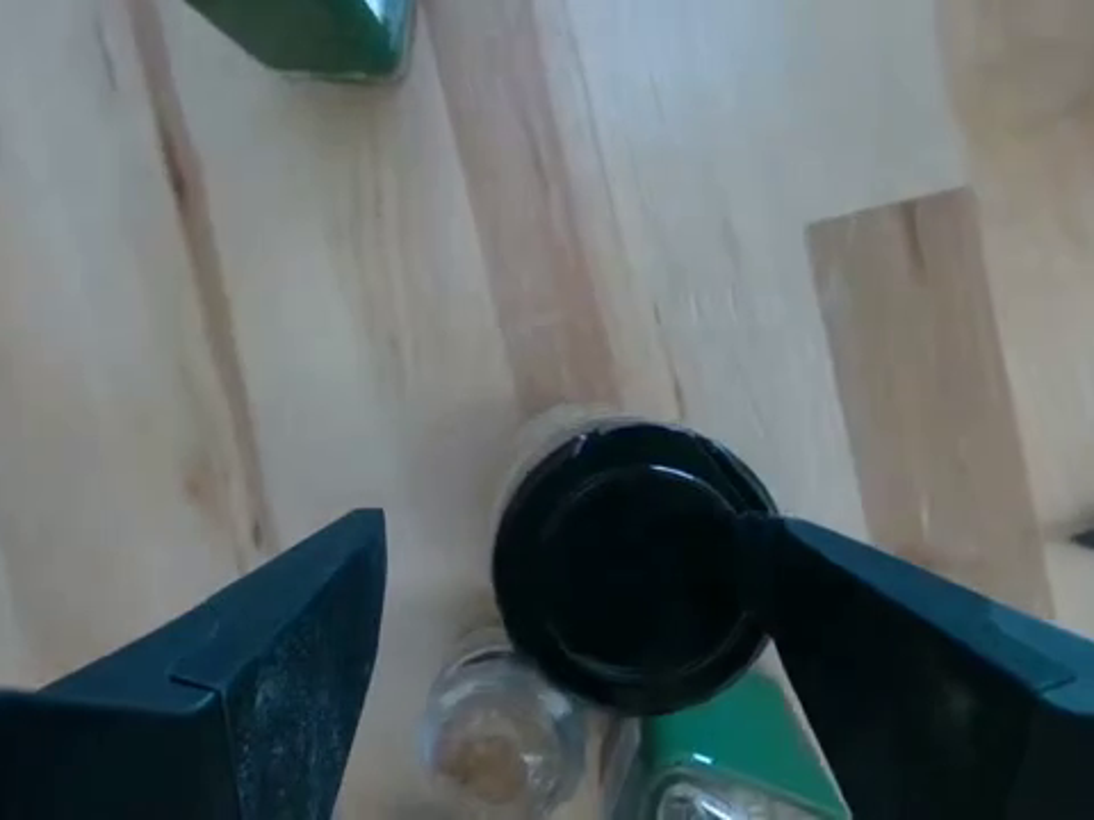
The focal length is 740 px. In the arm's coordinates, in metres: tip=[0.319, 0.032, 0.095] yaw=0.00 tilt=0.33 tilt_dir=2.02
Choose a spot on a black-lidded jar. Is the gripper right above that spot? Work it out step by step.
Black-lidded jar: pixel (637, 586)
Going straight down, the gripper lands at: (578, 533)
Error right in the picture ≈ 0.009 m
Error up in the picture ≈ -0.008 m
Picture right, in the arm's axes = (cos(yaw), sin(yaw)) = (cos(0.00), sin(0.00)) = (1.000, 0.000)
Picture up, in the arm's axes = (-sin(yaw), cos(yaw)) = (0.000, 1.000)
Move = error right * picture right + error up * picture up = 0.009 * (1.000, 0.000) + (-0.008) * (0.000, 1.000) = (0.009, -0.008) m
Goal = tip + move = (0.319, 0.032) + (0.009, -0.008) = (0.328, 0.024) m
Length of the move = sqrt(0.009^2 + (-0.008)^2) = 0.012 m
Lined up (within 0.02 m)? 0.012 < 0.02, so yes
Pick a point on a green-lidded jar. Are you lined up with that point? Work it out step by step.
Green-lidded jar: pixel (721, 764)
Going straight down, the gripper lands at: (578, 533)
Error right in the picture ≈ 0.027 m
Error up in the picture ≈ -0.053 m
Picture right, in the arm's axes = (cos(yaw), sin(yaw)) = (cos(0.00), sin(0.00)) = (1.000, 0.000)
Picture up, in the arm's axes = (-sin(yaw), cos(yaw)) = (0.000, 1.000)
Move = error right * picture right + error up * picture up = 0.027 * (1.000, 0.000) + (-0.053) * (0.000, 1.000) = (0.027, -0.053) m
Goal = tip + move = (0.319, 0.032) + (0.027, -0.053) = (0.346, -0.021) m
Length of the move = sqrt(0.027^2 + (-0.053)^2) = 0.059 m
Lined up (within 0.02 m)? 0.059 >= 0.02, so no
